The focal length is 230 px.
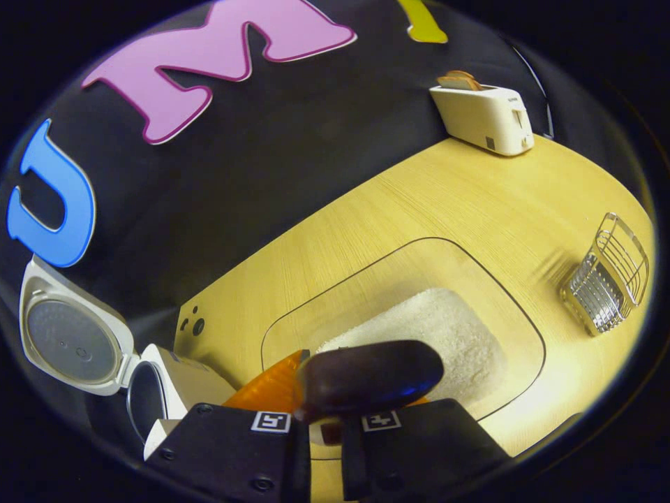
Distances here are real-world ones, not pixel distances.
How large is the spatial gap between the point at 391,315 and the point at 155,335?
0.646m

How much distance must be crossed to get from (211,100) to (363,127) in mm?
268

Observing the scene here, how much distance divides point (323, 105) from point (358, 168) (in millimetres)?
170

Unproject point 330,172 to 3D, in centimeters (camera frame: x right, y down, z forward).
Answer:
(-0.6, -17.3, 41.3)

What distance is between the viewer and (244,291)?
17.70 inches

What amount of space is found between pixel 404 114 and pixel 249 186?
1.140 ft

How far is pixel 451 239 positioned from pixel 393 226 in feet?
0.342

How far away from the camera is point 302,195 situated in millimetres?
431

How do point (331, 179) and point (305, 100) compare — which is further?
point (331, 179)

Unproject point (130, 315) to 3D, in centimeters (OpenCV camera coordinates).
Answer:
(-51.8, 18.3, 37.1)

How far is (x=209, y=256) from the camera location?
43.4cm

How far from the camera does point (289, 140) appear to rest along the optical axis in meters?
0.320

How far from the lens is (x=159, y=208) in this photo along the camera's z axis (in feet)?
0.928

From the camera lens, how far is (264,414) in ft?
0.206

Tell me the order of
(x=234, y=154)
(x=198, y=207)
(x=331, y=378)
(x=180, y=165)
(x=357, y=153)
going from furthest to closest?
1. (x=357, y=153)
2. (x=198, y=207)
3. (x=234, y=154)
4. (x=180, y=165)
5. (x=331, y=378)

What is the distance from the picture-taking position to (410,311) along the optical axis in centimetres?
24.9

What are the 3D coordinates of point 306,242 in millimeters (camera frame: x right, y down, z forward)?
(-59, -22, 455)

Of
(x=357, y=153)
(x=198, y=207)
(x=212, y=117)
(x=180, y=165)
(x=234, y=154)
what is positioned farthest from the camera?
(x=357, y=153)

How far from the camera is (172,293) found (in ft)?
1.470

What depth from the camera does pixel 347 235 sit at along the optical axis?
41.3 cm

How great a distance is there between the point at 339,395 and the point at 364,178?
0.467m

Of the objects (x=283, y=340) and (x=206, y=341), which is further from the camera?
(x=206, y=341)

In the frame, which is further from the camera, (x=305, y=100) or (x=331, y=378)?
(x=305, y=100)
